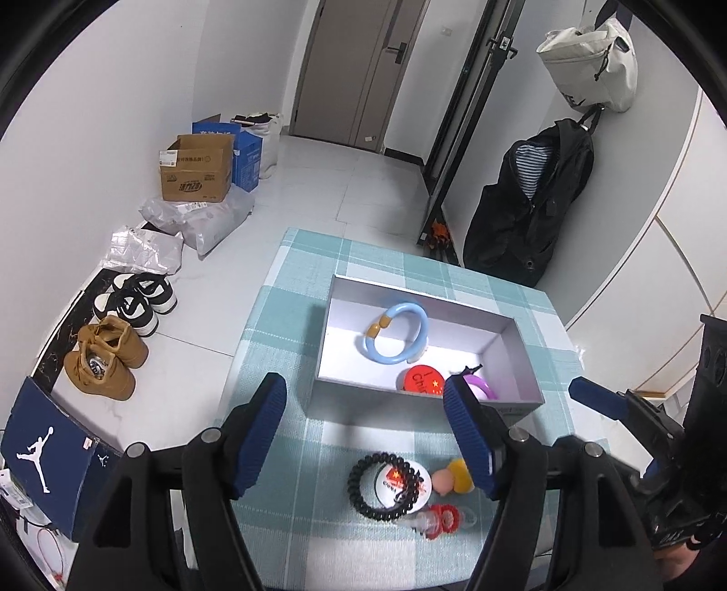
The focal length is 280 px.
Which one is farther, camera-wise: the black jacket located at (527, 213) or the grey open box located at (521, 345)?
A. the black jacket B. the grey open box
A.
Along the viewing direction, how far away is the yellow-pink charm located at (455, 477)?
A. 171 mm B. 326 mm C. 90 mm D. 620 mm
A.
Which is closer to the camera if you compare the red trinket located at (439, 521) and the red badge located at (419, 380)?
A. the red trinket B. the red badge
A.
